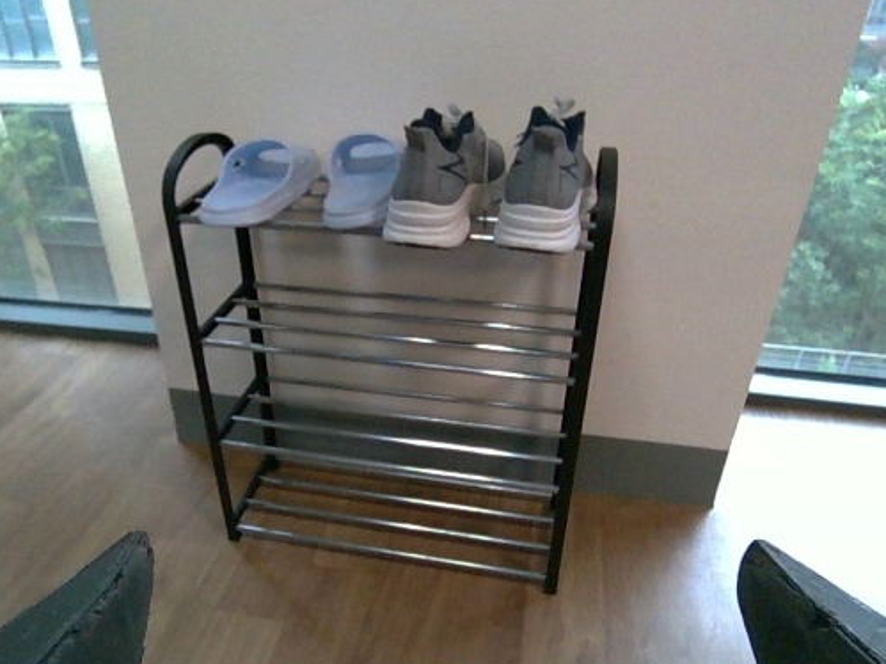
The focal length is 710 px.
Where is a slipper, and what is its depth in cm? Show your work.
Pixel: (268, 173)
Edges: (215, 183), (311, 183)
Apparent size = 311 − 215 = 96 px
Real size ≈ 12.2 cm
Depth = focal length × real size / apparent size = 710 × 12.2 / 96 = 90.2 cm
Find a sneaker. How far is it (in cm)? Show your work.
Pixel: (450, 176)
Edges: (433, 245), (462, 115)
Apparent size = √((462 − 433)² + (245 − 115)²) = 133 px
Real size ≈ 15.4 cm
Depth = focal length × real size / apparent size = 710 × 15.4 / 133 = 82.2 cm
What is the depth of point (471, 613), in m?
1.027
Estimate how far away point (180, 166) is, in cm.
91.6
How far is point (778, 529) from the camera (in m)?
1.125
